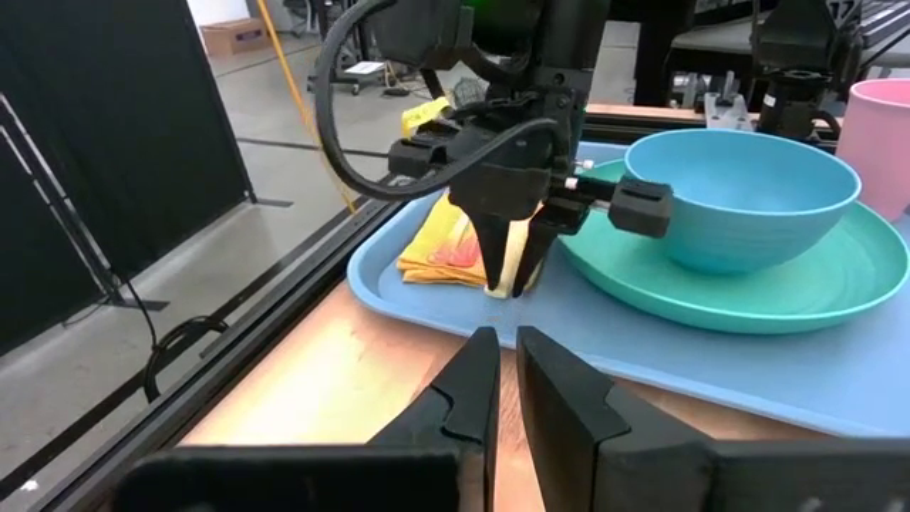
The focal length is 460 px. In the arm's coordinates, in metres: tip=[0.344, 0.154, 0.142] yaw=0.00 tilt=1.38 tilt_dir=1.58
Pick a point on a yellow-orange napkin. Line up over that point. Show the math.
Yellow-orange napkin: pixel (441, 256)
Where the gripper would land: below the picture
Offset right in the picture: about -0.031 m
Offset up in the picture: about 0.246 m
Picture right, in the arm's axes = (cos(yaw), sin(yaw)) = (cos(0.00), sin(0.00)) = (1.000, 0.000)
Picture up, in the arm's axes = (-sin(yaw), cos(yaw)) = (0.000, 1.000)
Move = offset right * picture right + offset up * picture up = -0.031 * (1.000, 0.000) + 0.246 * (0.000, 1.000) = (-0.031, 0.246) m
New position = tip + move = (0.344, 0.154) + (-0.031, 0.246) = (0.313, 0.400) m
Distance to move = sqrt((-0.031)^2 + 0.246^2) = 0.248 m
Lined up before the move (within 0.02 m)? 0.248 >= 0.02, so no
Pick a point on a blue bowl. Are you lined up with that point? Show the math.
Blue bowl: pixel (765, 191)
Where the gripper would land: below the picture
Offset right in the picture: about 0.229 m
Offset up in the picture: about 0.254 m
Picture right, in the arm's axes = (cos(yaw), sin(yaw)) = (cos(0.00), sin(0.00)) = (1.000, 0.000)
Picture up, in the arm's axes = (-sin(yaw), cos(yaw)) = (0.000, 1.000)
Move = offset right * picture right + offset up * picture up = 0.229 * (1.000, 0.000) + 0.254 * (0.000, 1.000) = (0.229, 0.254) m
New position = tip + move = (0.344, 0.154) + (0.229, 0.254) = (0.573, 0.408) m
Distance to move = sqrt(0.229^2 + 0.254^2) = 0.342 m
Lined up (within 0.02 m)? 0.342 >= 0.02, so no
